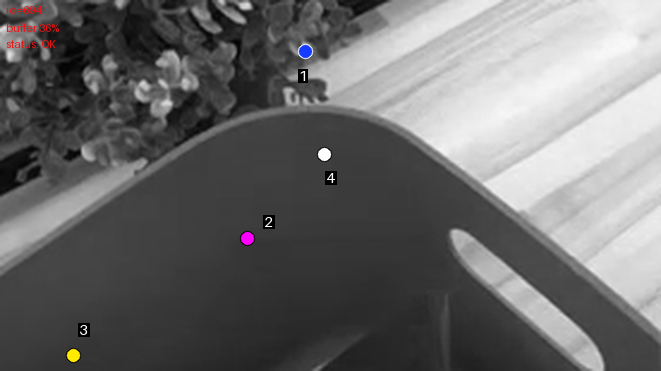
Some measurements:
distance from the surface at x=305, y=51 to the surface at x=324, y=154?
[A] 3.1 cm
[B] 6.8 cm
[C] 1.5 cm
A

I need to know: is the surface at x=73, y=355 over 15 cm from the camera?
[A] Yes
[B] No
A

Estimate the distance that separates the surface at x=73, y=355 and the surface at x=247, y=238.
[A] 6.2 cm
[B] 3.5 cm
A

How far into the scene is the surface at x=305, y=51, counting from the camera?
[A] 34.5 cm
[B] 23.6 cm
B

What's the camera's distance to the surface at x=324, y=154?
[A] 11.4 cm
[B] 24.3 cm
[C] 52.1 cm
B

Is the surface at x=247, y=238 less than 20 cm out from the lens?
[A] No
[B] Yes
A

